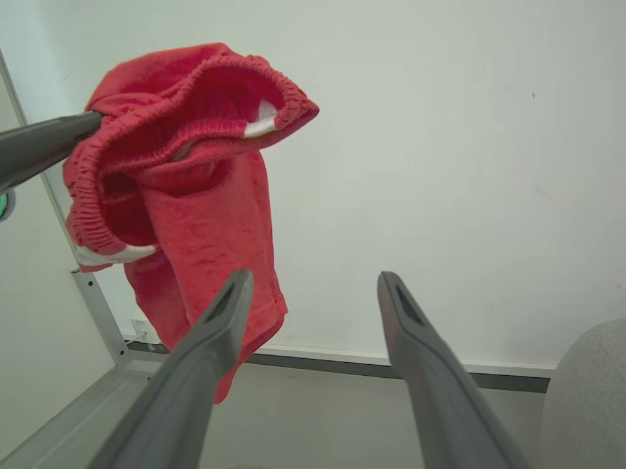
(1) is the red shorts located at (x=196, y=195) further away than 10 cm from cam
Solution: yep
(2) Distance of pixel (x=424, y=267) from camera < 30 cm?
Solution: nope
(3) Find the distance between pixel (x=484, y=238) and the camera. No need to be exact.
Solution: 59 cm.
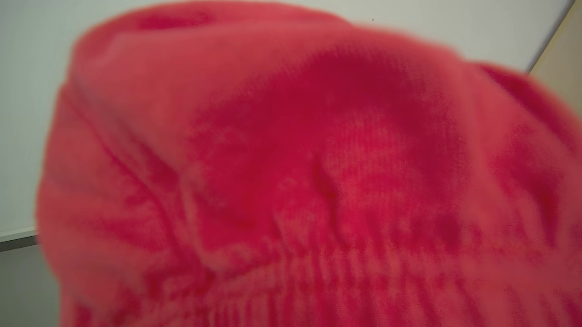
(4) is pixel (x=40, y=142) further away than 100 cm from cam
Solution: nope
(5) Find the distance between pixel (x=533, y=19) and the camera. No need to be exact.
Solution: 47 cm.
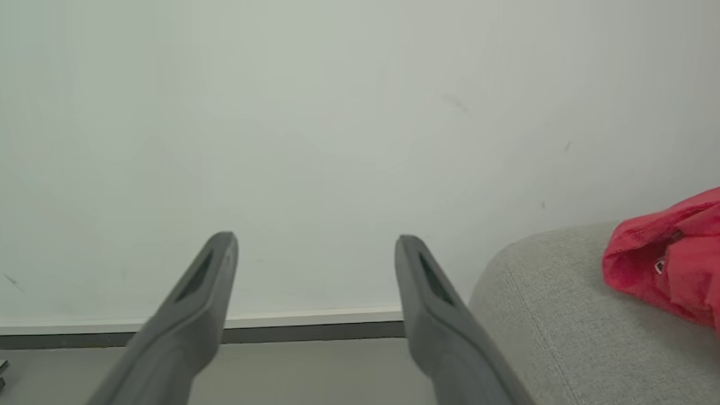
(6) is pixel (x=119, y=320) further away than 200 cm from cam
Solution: nope
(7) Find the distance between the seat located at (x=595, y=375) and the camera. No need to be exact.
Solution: 29 cm.
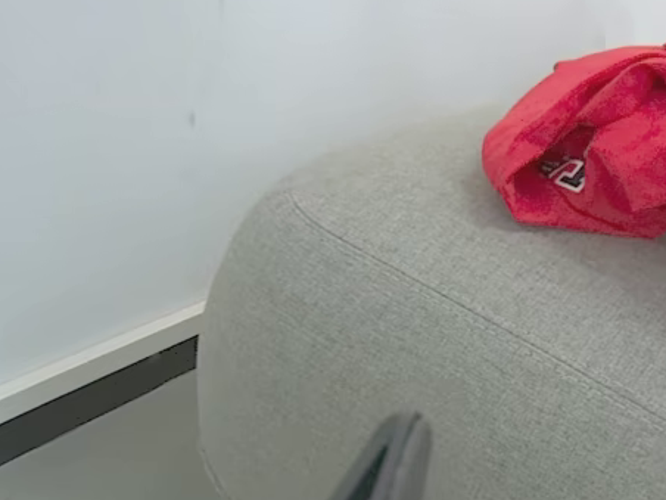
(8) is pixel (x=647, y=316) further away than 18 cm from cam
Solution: yep
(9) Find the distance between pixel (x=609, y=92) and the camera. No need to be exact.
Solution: 36 cm.
